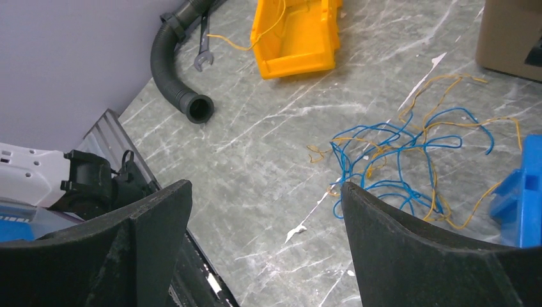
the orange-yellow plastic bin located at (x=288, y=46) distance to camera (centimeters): 48.8
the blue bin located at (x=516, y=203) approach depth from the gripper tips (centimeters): 2.4
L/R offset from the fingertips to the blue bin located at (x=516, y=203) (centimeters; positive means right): +18.8
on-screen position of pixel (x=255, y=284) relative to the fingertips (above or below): below
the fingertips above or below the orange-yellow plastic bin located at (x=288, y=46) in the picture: below
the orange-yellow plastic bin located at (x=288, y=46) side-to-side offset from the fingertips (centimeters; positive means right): +2.6
